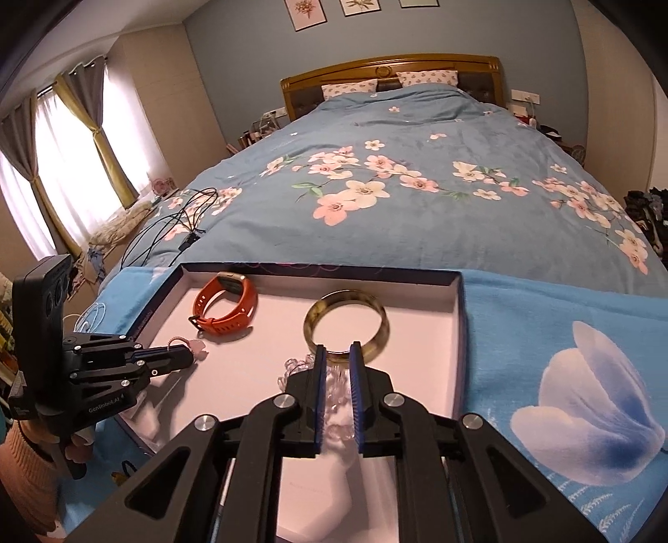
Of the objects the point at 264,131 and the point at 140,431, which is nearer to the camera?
the point at 140,431

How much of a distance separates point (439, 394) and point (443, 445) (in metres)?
0.08

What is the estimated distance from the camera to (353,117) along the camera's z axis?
41.89 inches

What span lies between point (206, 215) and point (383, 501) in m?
0.85

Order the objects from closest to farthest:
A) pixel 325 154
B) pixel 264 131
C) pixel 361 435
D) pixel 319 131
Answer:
pixel 361 435 < pixel 325 154 < pixel 319 131 < pixel 264 131

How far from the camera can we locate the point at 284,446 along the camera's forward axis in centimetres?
6.5

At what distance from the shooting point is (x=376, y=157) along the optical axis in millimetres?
628

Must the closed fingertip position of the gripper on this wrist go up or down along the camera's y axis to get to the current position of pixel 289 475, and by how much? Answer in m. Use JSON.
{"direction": "down", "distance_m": 0.074}

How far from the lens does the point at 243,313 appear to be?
0.21 metres

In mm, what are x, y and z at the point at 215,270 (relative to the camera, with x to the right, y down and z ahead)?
(-127, -20, 251)

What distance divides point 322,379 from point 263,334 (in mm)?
124

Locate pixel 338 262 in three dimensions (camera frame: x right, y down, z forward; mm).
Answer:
(4, -39, 370)

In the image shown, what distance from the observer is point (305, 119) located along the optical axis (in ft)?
4.60

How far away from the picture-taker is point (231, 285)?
236 mm

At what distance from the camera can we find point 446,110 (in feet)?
3.53

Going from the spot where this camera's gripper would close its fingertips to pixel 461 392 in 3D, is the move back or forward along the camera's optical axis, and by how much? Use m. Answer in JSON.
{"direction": "back", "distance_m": 0.018}

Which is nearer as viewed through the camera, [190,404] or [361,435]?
[361,435]

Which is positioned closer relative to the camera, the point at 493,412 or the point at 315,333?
the point at 493,412

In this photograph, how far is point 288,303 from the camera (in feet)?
0.72

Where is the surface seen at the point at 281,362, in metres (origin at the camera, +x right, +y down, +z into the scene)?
(-0.039, 0.054, 0.180)

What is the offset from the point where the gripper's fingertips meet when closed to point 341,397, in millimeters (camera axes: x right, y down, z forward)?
(3, 30, 20)

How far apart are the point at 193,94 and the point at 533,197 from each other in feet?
9.67

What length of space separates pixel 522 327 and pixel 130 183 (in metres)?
2.76

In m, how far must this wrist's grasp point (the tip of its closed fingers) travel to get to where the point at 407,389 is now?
0.05

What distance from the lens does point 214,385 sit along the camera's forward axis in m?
0.18

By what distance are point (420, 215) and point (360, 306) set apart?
0.831 feet

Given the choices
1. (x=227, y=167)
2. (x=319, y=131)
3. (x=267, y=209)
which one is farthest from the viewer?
(x=227, y=167)
